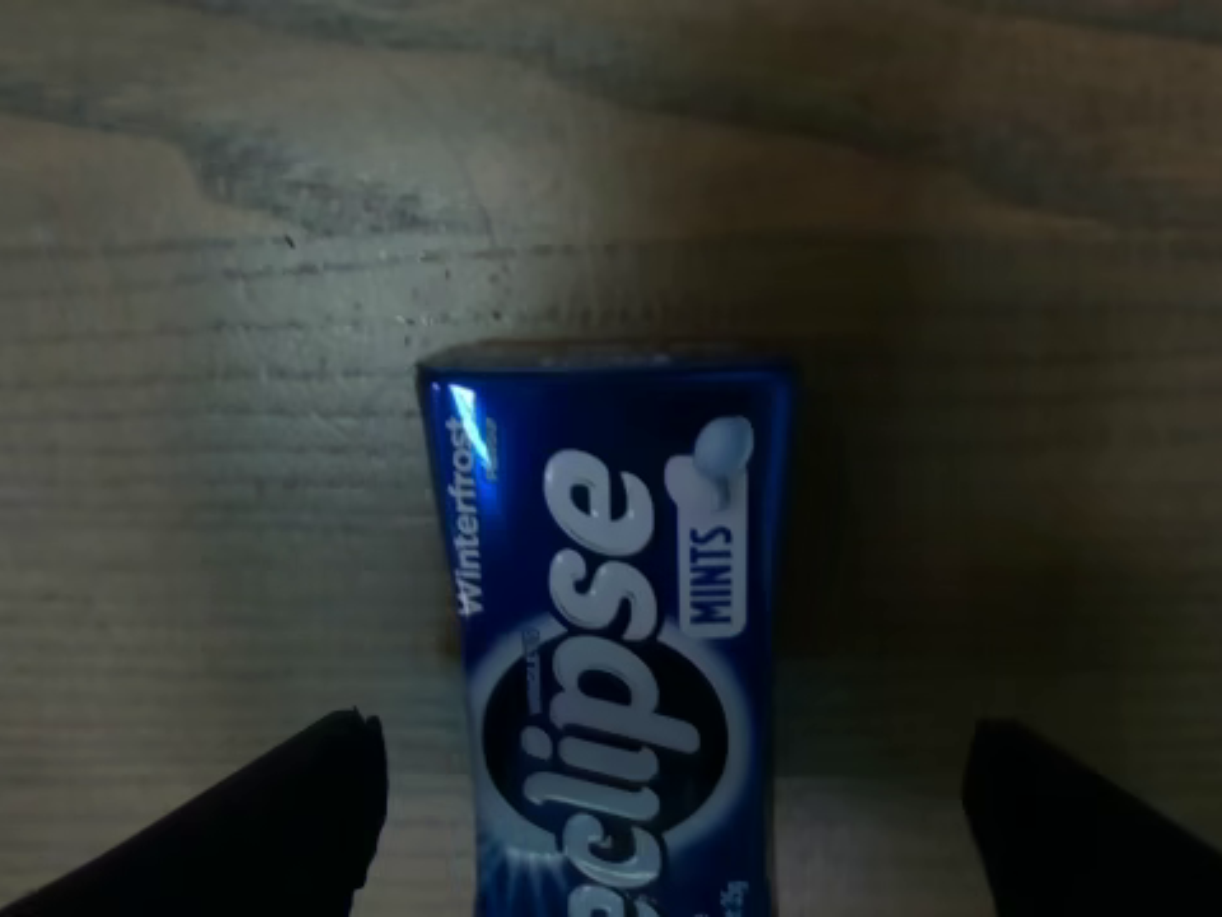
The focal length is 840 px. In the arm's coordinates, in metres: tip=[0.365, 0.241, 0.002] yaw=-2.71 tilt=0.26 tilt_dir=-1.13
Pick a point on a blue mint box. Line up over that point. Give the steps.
Blue mint box: pixel (614, 689)
Going straight down, the gripper lands at: (687, 722)
Offset right in the image ≈ -0.007 m
Offset up in the image ≈ 0.011 m
Image right, in the arm's axes = (cos(yaw), sin(yaw)) = (cos(-2.71), sin(-2.71)) = (-0.908, -0.418)
Image up, in the arm's axes = (-sin(yaw), cos(yaw)) = (0.418, -0.908)
Move = offset right * image right + offset up * image up = -0.007 * (-0.908, -0.418) + 0.011 * (0.418, -0.908) = (0.011, -0.007) m
Target = tip + move = (0.365, 0.241) + (0.011, -0.007) = (0.376, 0.234) m
Length of the move = sqrt(0.011^2 + (-0.007)^2) = 0.013 m
Lined up to begin with (within 0.02 m)? 0.013 < 0.02, so yes
